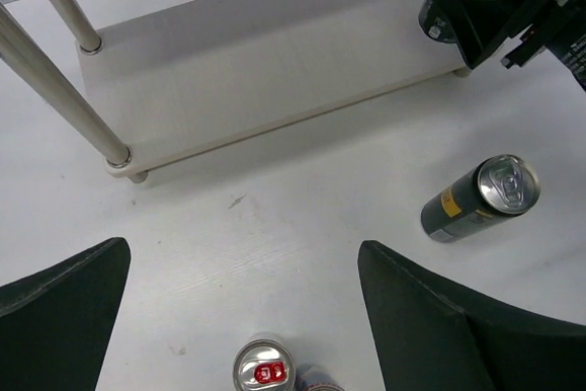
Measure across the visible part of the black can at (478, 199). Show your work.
Real size ~ 5.6 cm
Opposite edges: (468, 172), (489, 226)
Size in pixels = sqrt((489 - 468)**2 + (226 - 172)**2) = 58 px
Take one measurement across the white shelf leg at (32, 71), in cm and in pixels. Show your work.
Real size ~ 2.4 cm
Opposite edges: (24, 80), (49, 57)
Size in pixels = sqrt((49 - 24)**2 + (80 - 57)**2) = 34 px
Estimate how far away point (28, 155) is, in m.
0.53
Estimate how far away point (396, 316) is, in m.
0.11
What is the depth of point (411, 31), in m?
0.48
